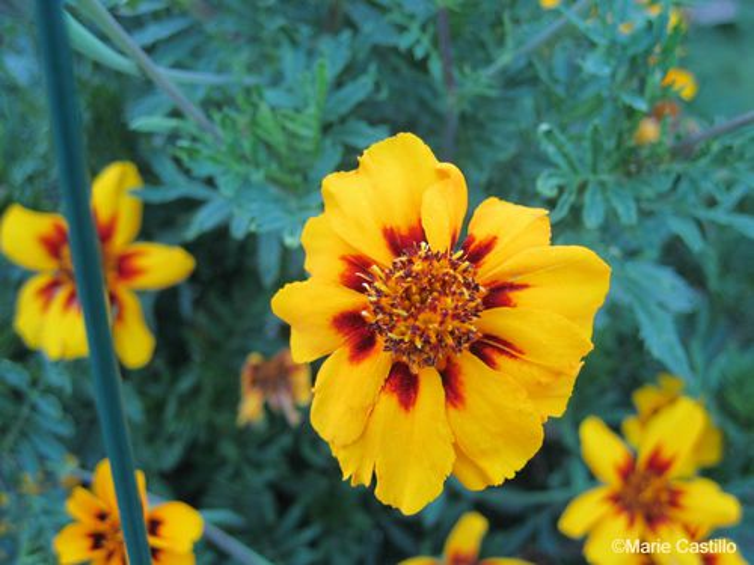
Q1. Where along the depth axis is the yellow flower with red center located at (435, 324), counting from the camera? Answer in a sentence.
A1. The depth is 171 mm.

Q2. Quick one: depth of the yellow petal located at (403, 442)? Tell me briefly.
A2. Depth: 165 mm.

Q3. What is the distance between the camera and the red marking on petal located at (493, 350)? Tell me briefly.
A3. Approximately 170 mm.

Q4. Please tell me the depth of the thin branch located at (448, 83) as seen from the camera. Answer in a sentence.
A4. Its depth is about 221 mm.

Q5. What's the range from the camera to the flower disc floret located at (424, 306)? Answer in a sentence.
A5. The depth is 173 mm.

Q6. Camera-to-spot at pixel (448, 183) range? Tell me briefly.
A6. Looks like 167 mm.

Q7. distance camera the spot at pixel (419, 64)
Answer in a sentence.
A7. It's roughly 243 mm from the lens.

